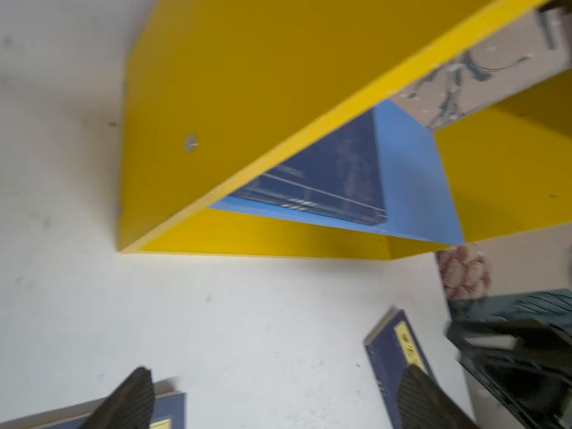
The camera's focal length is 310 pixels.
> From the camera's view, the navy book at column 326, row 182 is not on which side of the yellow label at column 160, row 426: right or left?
left
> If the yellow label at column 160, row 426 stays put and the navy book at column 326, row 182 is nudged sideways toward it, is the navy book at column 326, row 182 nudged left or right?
left
